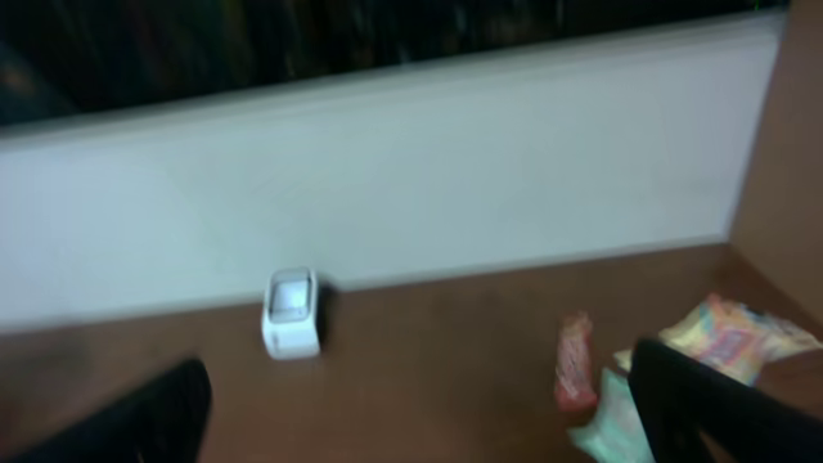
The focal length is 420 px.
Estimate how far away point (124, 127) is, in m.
0.645
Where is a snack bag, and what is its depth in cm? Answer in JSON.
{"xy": [575, 396], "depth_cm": 54.2}
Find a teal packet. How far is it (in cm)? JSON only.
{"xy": [610, 437], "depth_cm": 48.4}
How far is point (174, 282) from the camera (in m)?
0.808
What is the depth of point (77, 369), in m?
0.746
